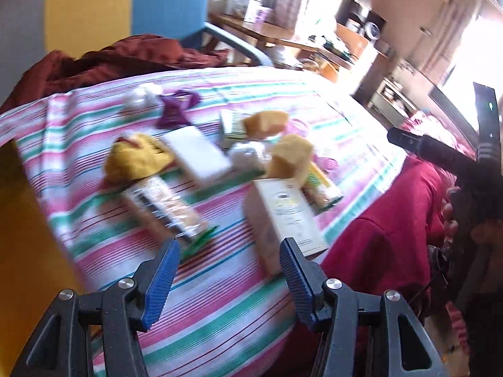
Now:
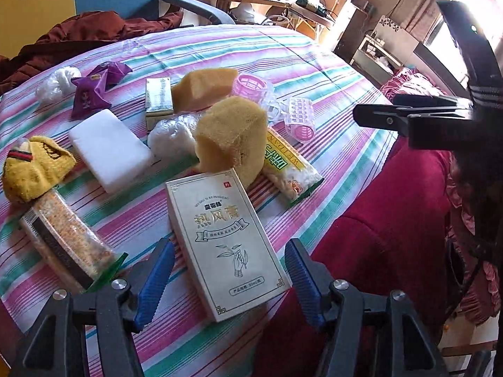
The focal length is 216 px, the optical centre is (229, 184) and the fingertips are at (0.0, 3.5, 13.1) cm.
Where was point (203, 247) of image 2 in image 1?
[279, 218]
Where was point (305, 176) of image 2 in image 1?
[331, 192]
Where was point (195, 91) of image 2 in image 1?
[263, 126]
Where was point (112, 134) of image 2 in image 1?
[200, 145]
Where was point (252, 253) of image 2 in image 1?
[306, 225]
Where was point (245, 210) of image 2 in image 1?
[301, 202]
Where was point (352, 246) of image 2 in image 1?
[362, 240]
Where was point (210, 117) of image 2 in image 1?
[280, 144]
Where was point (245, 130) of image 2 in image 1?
[303, 155]
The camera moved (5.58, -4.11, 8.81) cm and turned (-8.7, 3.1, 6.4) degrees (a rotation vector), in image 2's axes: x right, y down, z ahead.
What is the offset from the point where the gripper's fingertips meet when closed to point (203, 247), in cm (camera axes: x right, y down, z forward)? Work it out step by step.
Match in image 1: (279, 218)
Lens distortion: small
Without the rotation = (279, 218) rotated by (8.7, -3.1, -6.4) degrees = (268, 180)
Parallax in y = 180 - 247 = -67 px
Pixels from centre = 180 - 184 = -4 px
Depth = (focal length * move down - pixels from centre * move ahead) / parallax = (216 * (-4.11) - (-4) * 8.81) / (-67) = (-887.76 - (-35.24)) / (-67) = -852.52 / (-67) = 12.7 cm
Right of the camera ~ -1.6 cm
Down from the camera ~ 3.9 cm
From the fingertips = (right, down, depth) - fingertips = (-1.6, 3.9, 12.7) - (0.0, 3.5, 13.1) = (-1.6, 0.4, -0.4) cm
Between the fingers? yes
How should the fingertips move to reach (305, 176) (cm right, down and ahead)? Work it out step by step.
Match in image 1: (331, 192)
Lens distortion: small
Without the rotation = (331, 192) rotated by (8.7, -3.1, -6.4) degrees = (316, 149)
Parallax in y = 149 - 176 = -27 px
Pixels from centre = 149 - 184 = -35 px
Depth = (focal length * move down - pixels from centre * move ahead) / parallax = (216 * (-4.11) - (-35) * 8.81) / (-27) = (-887.76 - (-308.35)) / (-27) = -579.41 / (-27) = 21.5 cm
Right of the camera ~ 8.0 cm
Down from the camera ~ -0.7 cm
From the fingertips = (right, down, depth) - fingertips = (8.0, -0.7, 21.5) - (0.0, 3.5, 13.1) = (8.0, -4.2, 8.4) cm
Between the fingers? no
